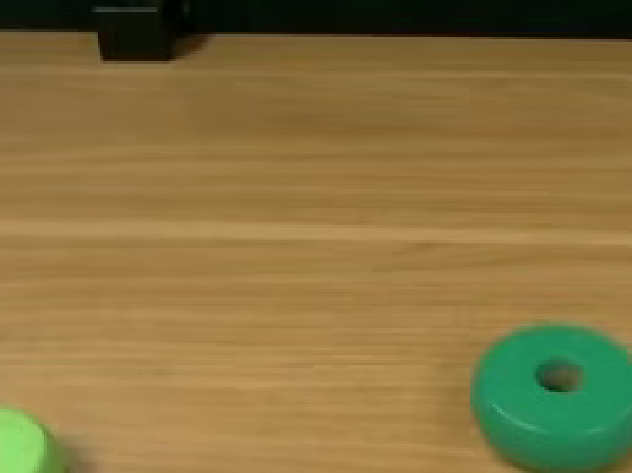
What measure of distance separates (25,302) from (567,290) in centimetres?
22.0

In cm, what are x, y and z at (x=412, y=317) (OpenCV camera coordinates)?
(3.9, 3.2, 37.7)

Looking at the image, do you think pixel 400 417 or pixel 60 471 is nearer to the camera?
pixel 60 471

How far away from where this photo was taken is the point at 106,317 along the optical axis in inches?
15.52

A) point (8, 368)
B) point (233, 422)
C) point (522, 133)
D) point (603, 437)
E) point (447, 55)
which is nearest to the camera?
point (603, 437)

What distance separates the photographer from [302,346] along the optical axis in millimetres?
368

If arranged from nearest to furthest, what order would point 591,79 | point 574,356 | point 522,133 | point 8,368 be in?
point 574,356 < point 8,368 < point 522,133 < point 591,79

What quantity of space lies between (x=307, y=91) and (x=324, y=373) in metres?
0.242

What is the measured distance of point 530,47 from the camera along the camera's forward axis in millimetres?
587

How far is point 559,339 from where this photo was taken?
0.326 metres

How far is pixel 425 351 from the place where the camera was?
0.360 metres

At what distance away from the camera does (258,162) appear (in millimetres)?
489

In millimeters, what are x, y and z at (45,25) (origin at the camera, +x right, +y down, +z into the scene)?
(-211, -167, 777)

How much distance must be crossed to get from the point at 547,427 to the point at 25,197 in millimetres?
290

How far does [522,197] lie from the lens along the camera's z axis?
0.443m

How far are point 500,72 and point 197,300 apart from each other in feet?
0.839

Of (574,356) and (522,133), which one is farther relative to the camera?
(522,133)

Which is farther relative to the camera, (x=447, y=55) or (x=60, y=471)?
(x=447, y=55)

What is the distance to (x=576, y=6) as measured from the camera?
0.692 m

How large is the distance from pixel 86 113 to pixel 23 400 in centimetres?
23.1

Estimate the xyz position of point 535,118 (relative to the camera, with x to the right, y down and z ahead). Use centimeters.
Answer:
(12.0, -6.4, 50.7)

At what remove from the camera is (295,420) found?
0.337m
